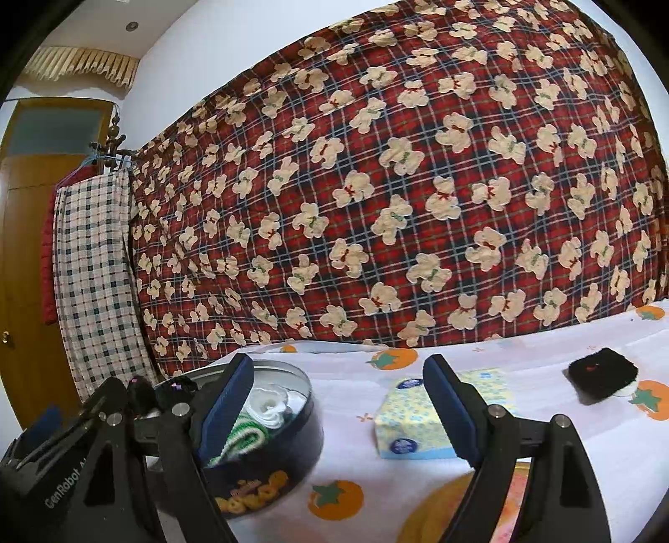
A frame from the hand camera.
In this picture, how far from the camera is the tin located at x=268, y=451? roughly 16.6 centimetres
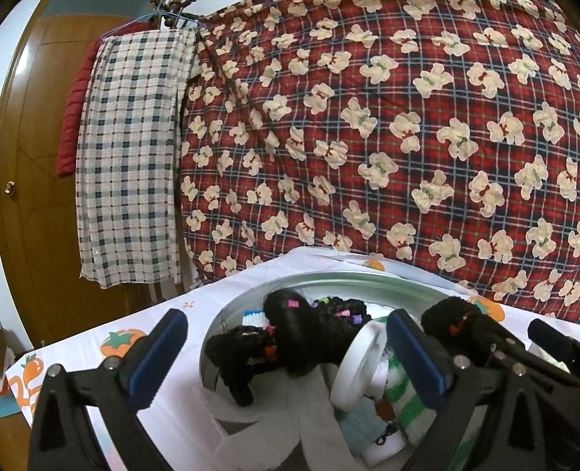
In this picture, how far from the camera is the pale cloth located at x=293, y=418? roughly 10.4 centimetres
